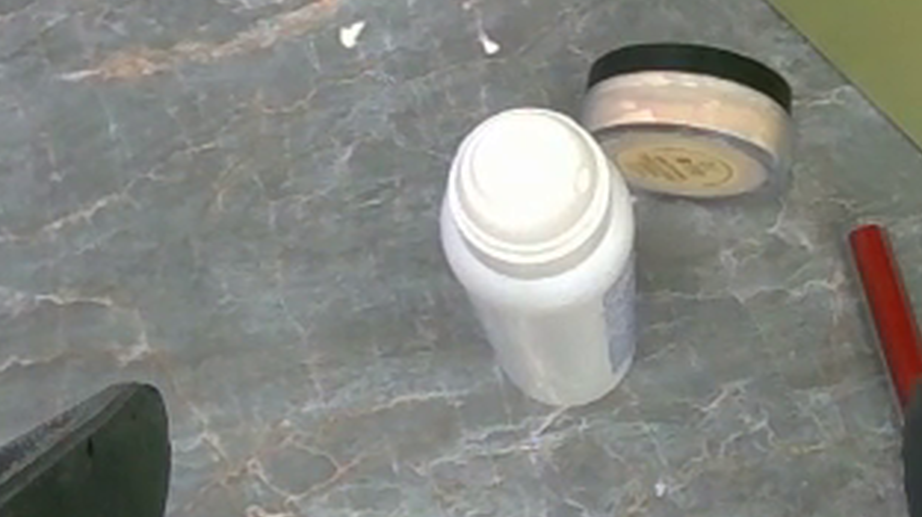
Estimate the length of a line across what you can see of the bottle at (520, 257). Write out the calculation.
Actual span ~ 4.1 cm
Endpoints: (444, 257), (633, 257)
Apparent span = 633 - 444 = 189 px
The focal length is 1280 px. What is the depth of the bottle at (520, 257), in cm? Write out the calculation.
Distance from the camera = focal length * actual span / apparent span = 1280 * 4.1 / 189 = 27.8 cm
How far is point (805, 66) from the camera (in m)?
0.422
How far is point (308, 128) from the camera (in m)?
0.427
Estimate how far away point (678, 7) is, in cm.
43.1
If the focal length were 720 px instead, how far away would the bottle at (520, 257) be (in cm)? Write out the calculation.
Distance from the camera = focal length * actual span / apparent span = 720 * 4.1 / 189 = 15.6 cm
